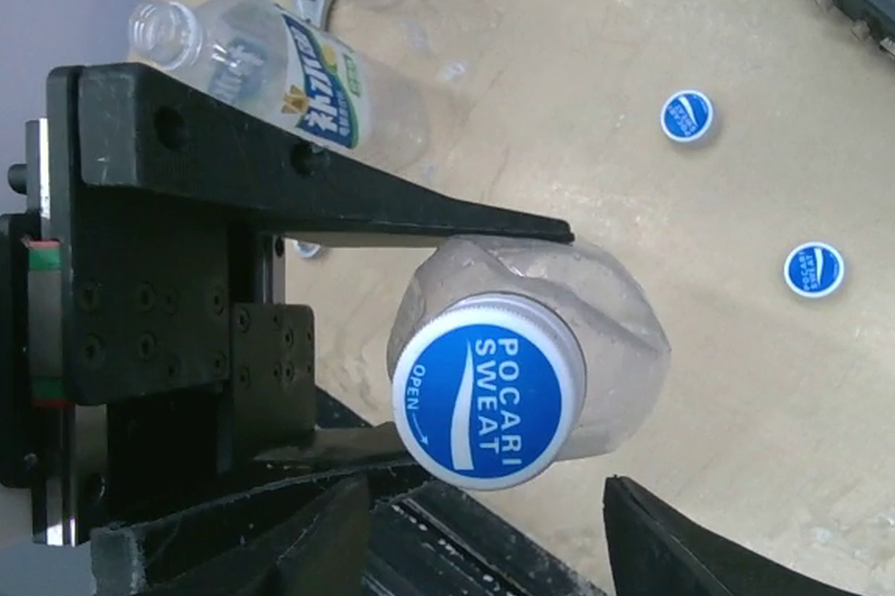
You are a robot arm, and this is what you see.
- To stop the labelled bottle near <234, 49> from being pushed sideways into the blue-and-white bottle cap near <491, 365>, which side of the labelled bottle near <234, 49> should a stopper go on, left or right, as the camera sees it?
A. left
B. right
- B
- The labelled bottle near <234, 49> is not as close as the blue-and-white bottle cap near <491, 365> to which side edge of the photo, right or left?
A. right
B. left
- A
